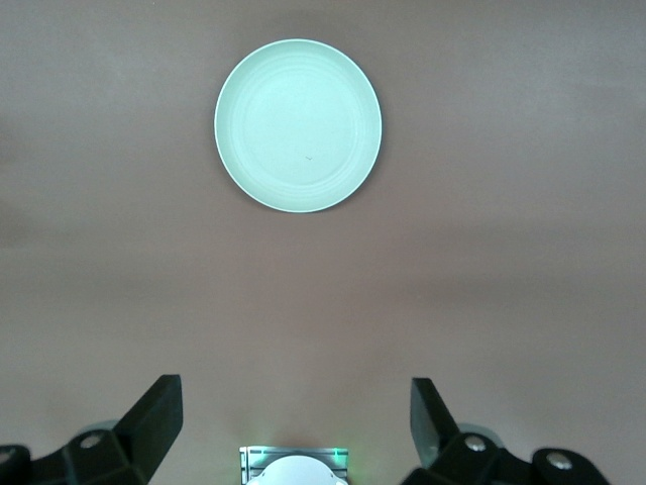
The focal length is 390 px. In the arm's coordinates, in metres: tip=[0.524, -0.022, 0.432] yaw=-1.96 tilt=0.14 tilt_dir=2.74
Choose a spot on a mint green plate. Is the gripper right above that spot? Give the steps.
Mint green plate: at (299, 116)
Spot straight below the gripper: (315, 212)
Gap right in the picture ≈ -0.019 m
Gap up in the picture ≈ 0.136 m
Picture right, in the arm's axes = (cos(yaw), sin(yaw)) = (cos(-1.96), sin(-1.96)) = (-0.379, -0.925)
Picture up, in the arm's axes = (-sin(yaw), cos(yaw)) = (0.925, -0.379)
Move = gap right × picture right + gap up × picture up = -0.019 × (-0.379, -0.925) + 0.136 × (0.925, -0.379) = (0.133, -0.034) m
Target = tip + move = (0.524, -0.022) + (0.133, -0.034) = (0.657, -0.056) m
Length of the move = √(0.133² + (-0.034)²) = 0.137 m
Lined up (within 0.02 m)? 0.137 ≥ 0.02, so no
